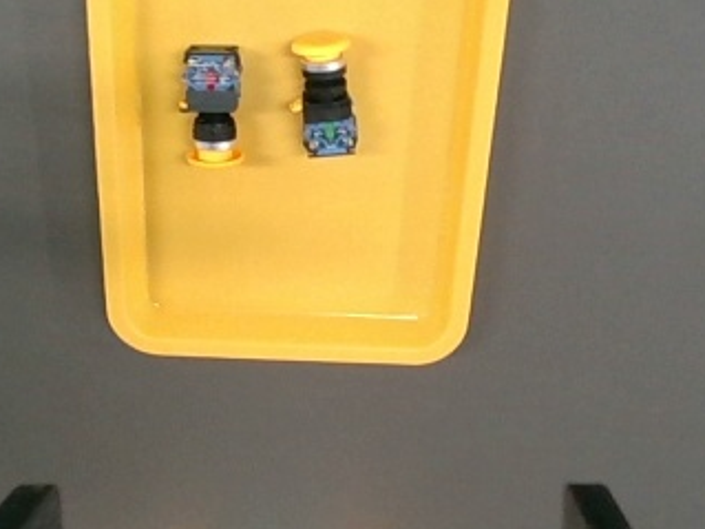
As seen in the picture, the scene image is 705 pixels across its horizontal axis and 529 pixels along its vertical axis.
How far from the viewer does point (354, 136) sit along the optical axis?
57.6cm

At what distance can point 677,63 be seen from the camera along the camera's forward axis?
23.02 inches

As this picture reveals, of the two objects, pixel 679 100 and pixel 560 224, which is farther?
pixel 560 224

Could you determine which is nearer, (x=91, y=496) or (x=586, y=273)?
(x=586, y=273)

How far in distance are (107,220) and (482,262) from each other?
0.28m

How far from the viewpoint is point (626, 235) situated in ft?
2.11

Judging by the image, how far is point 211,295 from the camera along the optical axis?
0.65 m

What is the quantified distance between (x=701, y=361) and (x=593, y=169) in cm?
19.7

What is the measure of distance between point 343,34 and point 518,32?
119mm

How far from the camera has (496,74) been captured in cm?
55.8

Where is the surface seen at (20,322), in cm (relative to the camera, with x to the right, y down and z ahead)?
(-25.6, 4.4, 66.2)

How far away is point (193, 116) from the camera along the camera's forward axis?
23.21 inches

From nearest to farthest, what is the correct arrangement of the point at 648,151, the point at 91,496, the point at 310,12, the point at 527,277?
the point at 310,12 < the point at 648,151 < the point at 527,277 < the point at 91,496

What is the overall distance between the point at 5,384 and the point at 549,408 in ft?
1.44

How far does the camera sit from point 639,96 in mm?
595

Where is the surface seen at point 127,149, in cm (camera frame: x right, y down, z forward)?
(-15.5, -8.0, 58.4)

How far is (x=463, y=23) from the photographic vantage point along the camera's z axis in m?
0.57

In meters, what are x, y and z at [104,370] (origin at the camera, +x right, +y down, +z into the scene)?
(-0.196, 0.083, 0.684)

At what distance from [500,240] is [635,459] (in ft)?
0.80

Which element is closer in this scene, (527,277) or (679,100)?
(679,100)

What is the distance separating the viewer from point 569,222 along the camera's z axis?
2.088 feet

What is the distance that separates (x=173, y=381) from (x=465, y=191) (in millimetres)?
280

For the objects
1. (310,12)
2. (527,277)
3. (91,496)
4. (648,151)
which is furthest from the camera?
(91,496)
